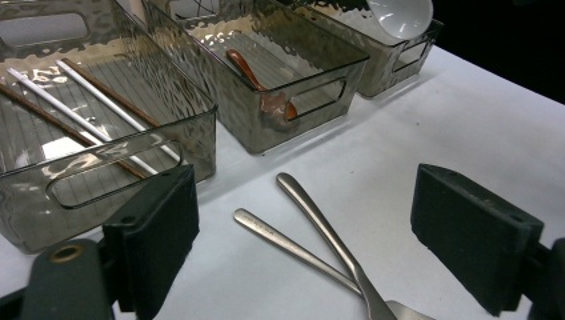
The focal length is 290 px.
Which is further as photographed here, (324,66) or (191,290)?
(324,66)

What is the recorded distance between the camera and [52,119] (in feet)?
0.925

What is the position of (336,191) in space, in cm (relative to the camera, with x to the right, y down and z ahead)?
(5.2, 2.9, 27.7)

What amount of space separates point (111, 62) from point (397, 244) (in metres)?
0.398

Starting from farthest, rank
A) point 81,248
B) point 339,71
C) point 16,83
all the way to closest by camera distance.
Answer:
point 16,83 → point 339,71 → point 81,248

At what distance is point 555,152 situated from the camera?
36.8 cm

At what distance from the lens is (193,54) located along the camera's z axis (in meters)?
0.305

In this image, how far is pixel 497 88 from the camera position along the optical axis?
1.536ft

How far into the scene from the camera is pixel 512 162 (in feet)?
1.130

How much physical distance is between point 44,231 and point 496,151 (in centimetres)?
45.7

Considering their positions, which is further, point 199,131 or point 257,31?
point 257,31

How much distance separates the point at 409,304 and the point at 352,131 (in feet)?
0.632

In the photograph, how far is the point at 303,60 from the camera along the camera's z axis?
39.5 cm

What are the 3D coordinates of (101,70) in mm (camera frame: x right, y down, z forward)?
(-225, -113, 358)

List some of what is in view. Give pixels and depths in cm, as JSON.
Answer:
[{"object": "steel fork", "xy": [333, 240], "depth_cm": 23.4}, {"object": "white table", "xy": [465, 120], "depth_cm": 39.2}]

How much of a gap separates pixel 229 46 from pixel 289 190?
0.283 metres

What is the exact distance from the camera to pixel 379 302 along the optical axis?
20.6cm

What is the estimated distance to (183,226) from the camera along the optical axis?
84 mm
